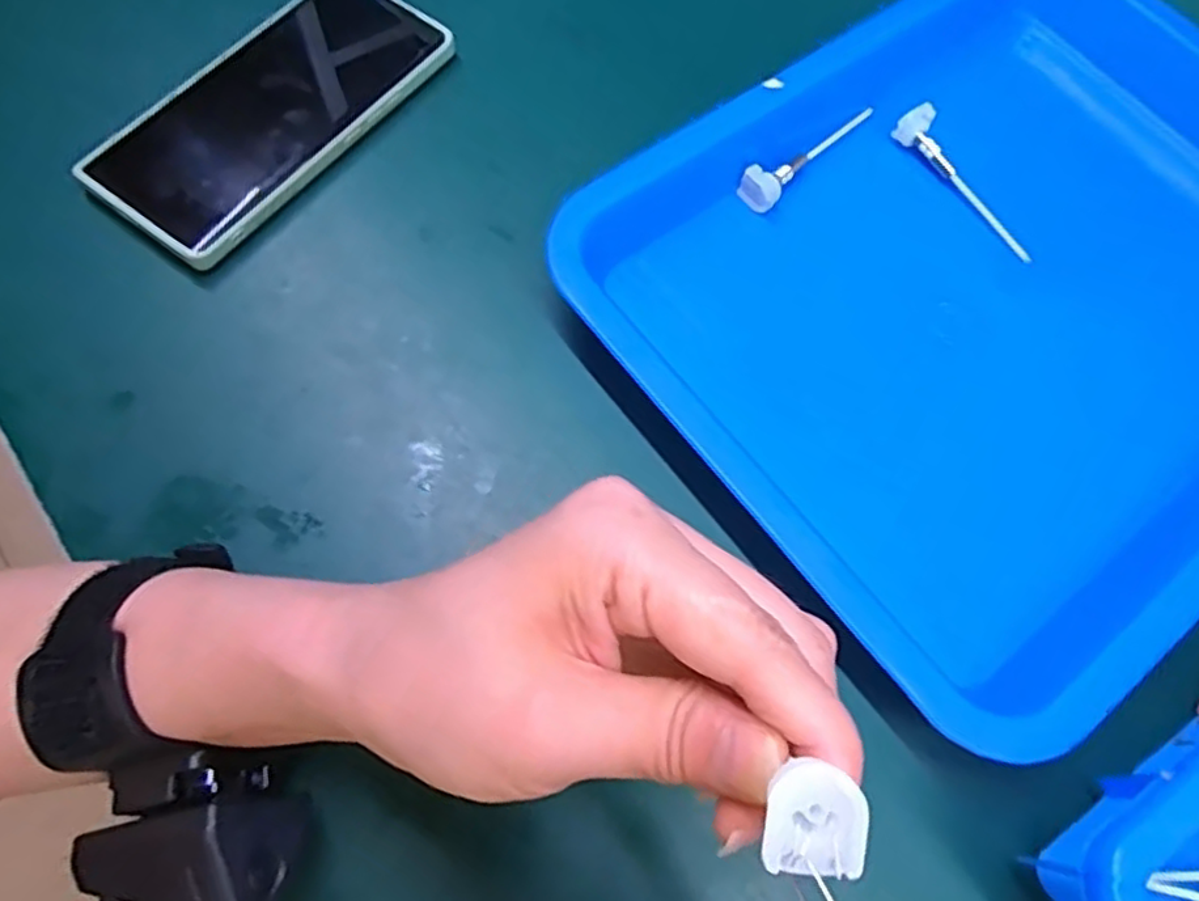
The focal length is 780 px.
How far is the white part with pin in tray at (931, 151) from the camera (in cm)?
35.4
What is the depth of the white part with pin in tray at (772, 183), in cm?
35.3
